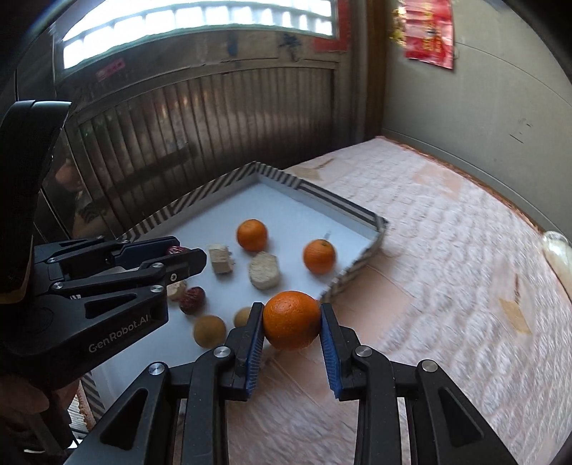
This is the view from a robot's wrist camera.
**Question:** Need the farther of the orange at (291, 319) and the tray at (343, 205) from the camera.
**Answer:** The tray is more distant.

